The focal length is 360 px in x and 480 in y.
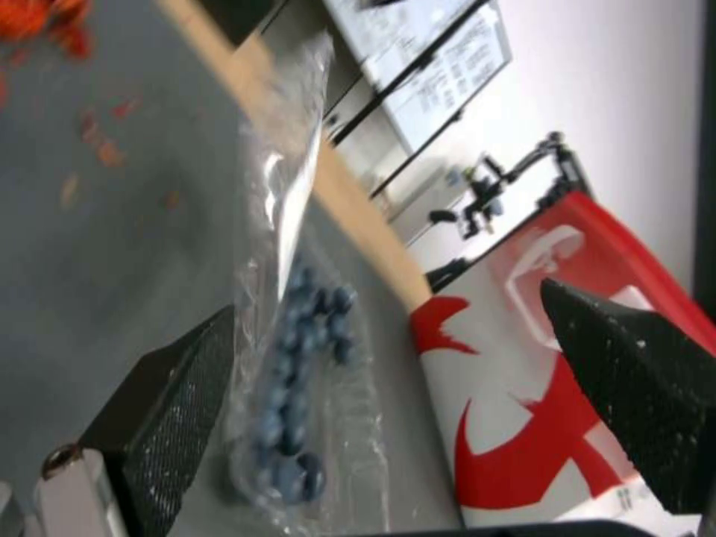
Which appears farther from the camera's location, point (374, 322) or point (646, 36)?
point (646, 36)

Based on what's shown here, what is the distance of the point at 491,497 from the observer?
0.395 metres

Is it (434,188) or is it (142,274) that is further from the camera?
(434,188)

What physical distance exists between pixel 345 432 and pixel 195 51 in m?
0.308

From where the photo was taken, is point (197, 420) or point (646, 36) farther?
point (646, 36)

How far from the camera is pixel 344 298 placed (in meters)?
0.299

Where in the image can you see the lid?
(288, 171)

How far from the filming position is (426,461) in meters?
0.392

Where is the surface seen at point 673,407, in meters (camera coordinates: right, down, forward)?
(0.061, 0.019, 0.068)

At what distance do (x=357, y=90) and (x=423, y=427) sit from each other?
2.492m

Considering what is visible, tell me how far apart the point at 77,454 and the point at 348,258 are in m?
0.415

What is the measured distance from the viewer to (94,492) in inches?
2.41

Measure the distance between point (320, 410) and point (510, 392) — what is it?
26.7 centimetres

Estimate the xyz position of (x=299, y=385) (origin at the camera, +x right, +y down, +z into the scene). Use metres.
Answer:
(-0.032, 0.050, 0.218)

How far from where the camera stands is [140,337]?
0.546 ft

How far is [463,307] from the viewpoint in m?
0.527

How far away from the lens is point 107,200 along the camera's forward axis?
184mm

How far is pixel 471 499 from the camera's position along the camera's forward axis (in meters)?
0.408
